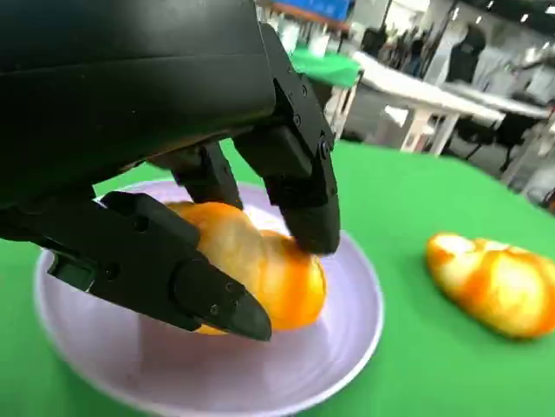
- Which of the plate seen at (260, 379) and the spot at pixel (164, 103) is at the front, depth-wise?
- The spot at pixel (164, 103)
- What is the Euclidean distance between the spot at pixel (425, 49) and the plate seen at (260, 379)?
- 204.9 inches
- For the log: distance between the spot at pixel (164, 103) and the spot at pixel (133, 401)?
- 4.5 inches
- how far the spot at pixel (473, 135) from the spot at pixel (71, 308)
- 137.6 inches
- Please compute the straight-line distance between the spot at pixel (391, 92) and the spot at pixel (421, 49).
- 159.1 inches
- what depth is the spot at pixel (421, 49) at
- 176.2 inches
